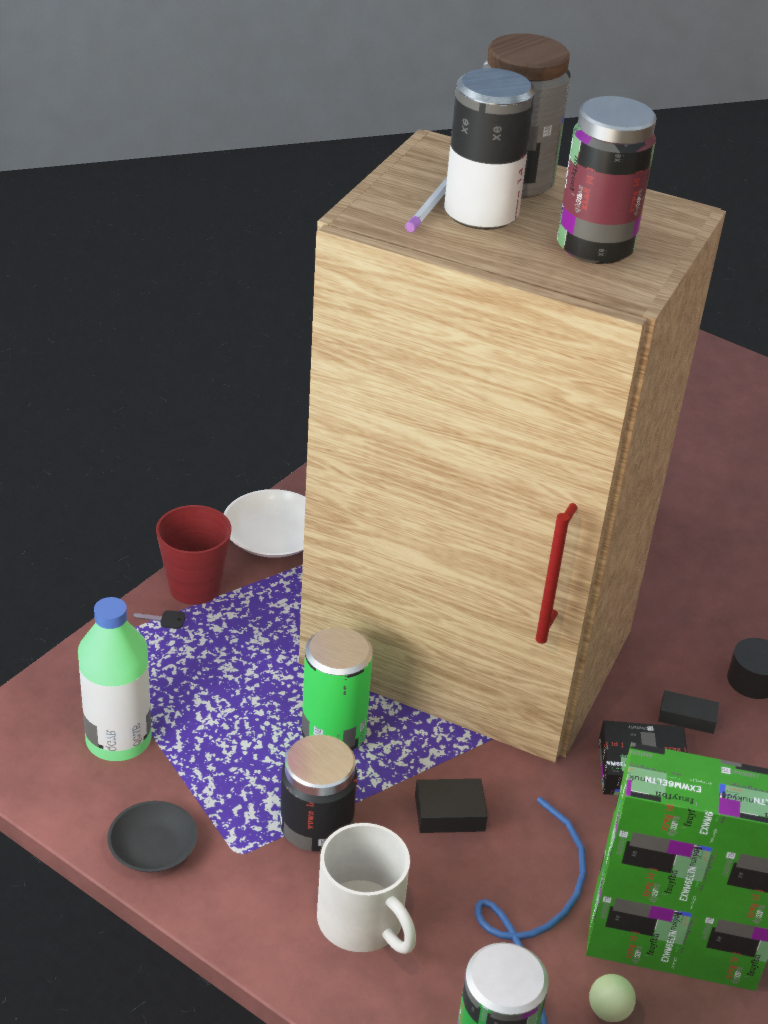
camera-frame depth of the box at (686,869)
1.29 metres

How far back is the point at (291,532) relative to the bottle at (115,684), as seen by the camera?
0.35 metres

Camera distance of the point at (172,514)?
1.70 metres

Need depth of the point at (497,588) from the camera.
1.46 metres

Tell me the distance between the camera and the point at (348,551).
1.52 metres

